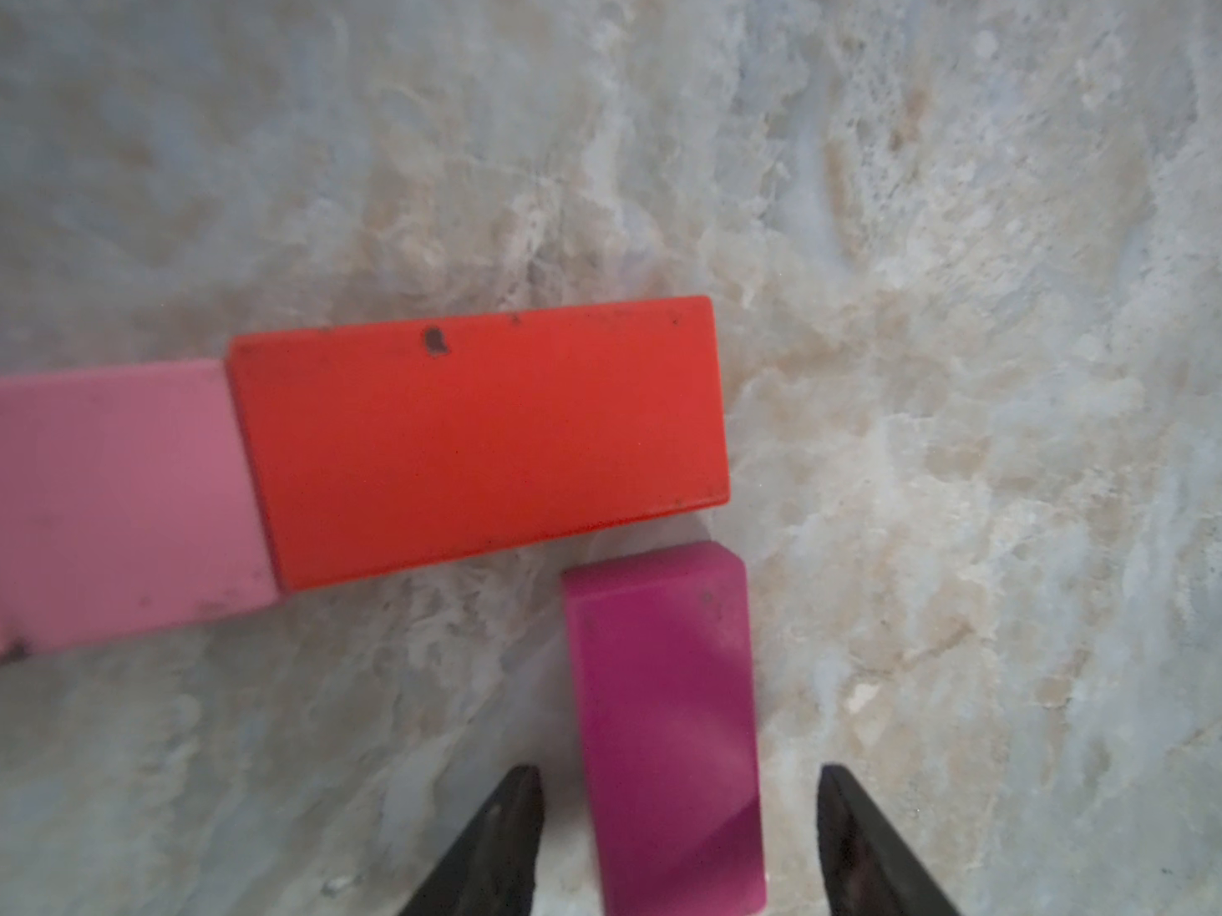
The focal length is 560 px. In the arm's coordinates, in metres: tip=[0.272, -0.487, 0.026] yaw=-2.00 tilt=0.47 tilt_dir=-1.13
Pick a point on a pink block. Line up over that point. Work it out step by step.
Pink block: pixel (65, 515)
Going straight down, the gripper lands at: (681, 787)
Error right in the picture ≈ -0.076 m
Error up in the picture ≈ 0.049 m
Picture right, in the arm's axes = (cos(yaw), sin(yaw)) = (cos(-2.00), sin(-2.00)) = (-0.416, -0.909)
Picture up, in the arm's axes = (-sin(yaw), cos(yaw)) = (0.909, -0.416)
Move = error right · picture right + error up · picture up = -0.076 · (-0.416, -0.909) + 0.049 · (0.909, -0.416) = (0.076, 0.049) m
Goal = tip + move = (0.272, -0.487) + (0.076, 0.049) = (0.348, -0.438) m
Length of the move = √(0.076² + 0.049²) = 0.090 m
Lined up before the move (within 0.02 m)? 0.090 ≥ 0.02, so no
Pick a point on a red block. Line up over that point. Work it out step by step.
Red block: pixel (482, 435)
Going straight down, the gripper lands at: (681, 787)
Error right in the picture ≈ -0.029 m
Error up in the picture ≈ 0.057 m
Picture right, in the arm's axes = (cos(yaw), sin(yaw)) = (cos(-2.00), sin(-2.00)) = (-0.416, -0.909)
Picture up, in the arm's axes = (-sin(yaw), cos(yaw)) = (0.909, -0.416)
Move = error right · picture right + error up · picture up = -0.029 · (-0.416, -0.909) + 0.057 · (0.909, -0.416) = (0.064, 0.003) m
Goal = tip + move = (0.272, -0.487) + (0.064, 0.003) = (0.336, -0.484) m
Length of the move = √(0.064² + 0.003²) = 0.064 m
Lined up before the move (within 0.02 m)? 0.064 ≥ 0.02, so no
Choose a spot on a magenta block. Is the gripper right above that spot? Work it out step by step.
Magenta block: pixel (659, 652)
Going straight down, the gripper lands at: (681, 787)
Error right in the picture ≈ -0.005 m
Error up in the picture ≈ 0.024 m
Picture right, in the arm's axes = (cos(yaw), sin(yaw)) = (cos(-2.00), sin(-2.00)) = (-0.416, -0.909)
Picture up, in the arm's axes = (-sin(yaw), cos(yaw)) = (0.909, -0.416)
Move = error right · picture right + error up · picture up = -0.005 · (-0.416, -0.909) + 0.024 · (0.909, -0.416) = (0.024, -0.005) m
Goal = tip + move = (0.272, -0.487) + (0.024, -0.005) = (0.296, -0.492) m
Length of the move = √(0.024² + (-0.005)²) = 0.025 m
Lined up (within 0.02 m)? 0.025 ≥ 0.02, so no
